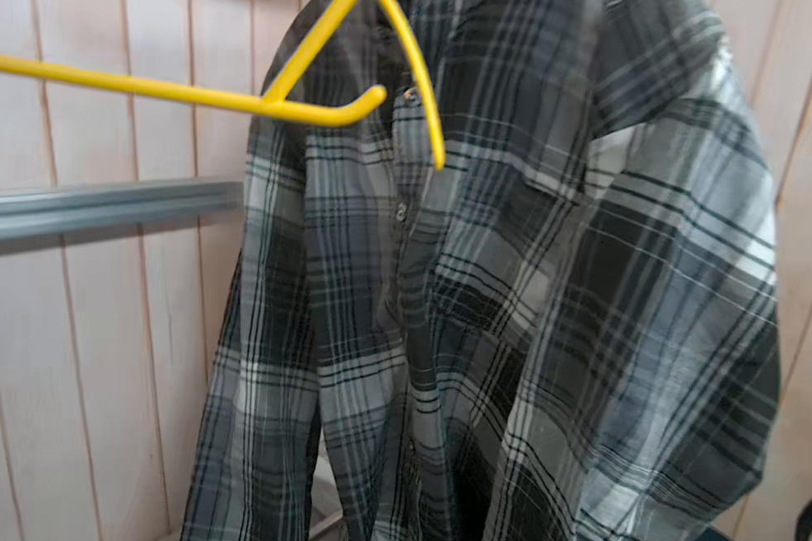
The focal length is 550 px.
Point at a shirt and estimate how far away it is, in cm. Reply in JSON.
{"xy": [511, 319], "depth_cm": 40.0}
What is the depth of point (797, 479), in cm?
66.0
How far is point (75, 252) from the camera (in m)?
0.502
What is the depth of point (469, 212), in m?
0.377
